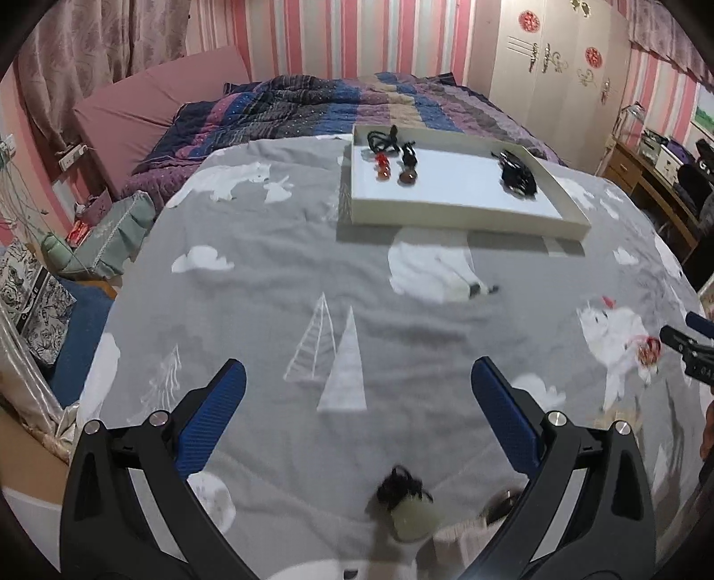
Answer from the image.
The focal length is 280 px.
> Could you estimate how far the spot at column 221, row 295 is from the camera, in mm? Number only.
231
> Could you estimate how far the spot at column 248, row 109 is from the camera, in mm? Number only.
1226
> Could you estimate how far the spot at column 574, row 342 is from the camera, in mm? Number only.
203
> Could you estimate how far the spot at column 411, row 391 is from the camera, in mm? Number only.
185
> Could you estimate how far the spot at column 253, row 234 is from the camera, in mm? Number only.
283
